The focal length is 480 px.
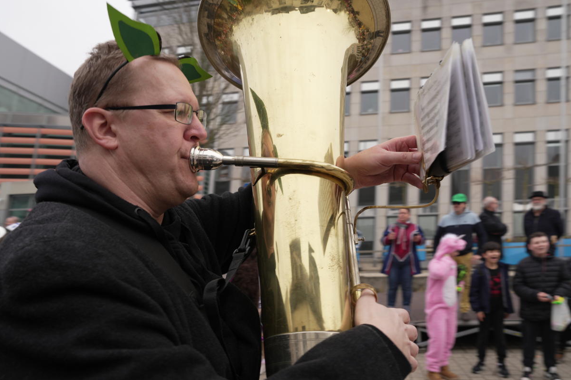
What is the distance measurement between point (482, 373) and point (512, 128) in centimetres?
1660

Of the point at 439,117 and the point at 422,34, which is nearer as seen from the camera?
the point at 439,117

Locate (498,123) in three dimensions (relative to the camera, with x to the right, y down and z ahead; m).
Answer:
(8.72, -2.70, 19.70)

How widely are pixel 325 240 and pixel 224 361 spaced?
1.42 feet

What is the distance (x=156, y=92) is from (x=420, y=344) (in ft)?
18.1

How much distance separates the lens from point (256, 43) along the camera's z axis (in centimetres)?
161

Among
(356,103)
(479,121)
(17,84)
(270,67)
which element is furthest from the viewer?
(17,84)

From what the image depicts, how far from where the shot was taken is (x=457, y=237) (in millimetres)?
5958

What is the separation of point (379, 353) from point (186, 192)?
68cm

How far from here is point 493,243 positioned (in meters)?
5.37

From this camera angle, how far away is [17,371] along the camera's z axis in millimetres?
881

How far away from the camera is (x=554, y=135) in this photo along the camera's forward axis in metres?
19.2

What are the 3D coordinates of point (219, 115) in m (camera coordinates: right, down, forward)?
(-1.27, -1.42, 9.13)

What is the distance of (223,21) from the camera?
1.73 meters

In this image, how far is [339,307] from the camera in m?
1.29

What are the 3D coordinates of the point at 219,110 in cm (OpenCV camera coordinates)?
(-140, -168, 1013)

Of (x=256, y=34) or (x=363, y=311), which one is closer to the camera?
(x=363, y=311)

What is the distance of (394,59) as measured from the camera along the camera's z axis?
2054cm

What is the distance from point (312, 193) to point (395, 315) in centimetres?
41

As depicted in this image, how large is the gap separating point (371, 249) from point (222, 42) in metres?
18.0

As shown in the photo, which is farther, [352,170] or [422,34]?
[422,34]

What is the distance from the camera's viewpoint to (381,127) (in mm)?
20142

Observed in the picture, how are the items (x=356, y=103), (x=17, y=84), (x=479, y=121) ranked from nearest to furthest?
1. (x=479, y=121)
2. (x=356, y=103)
3. (x=17, y=84)
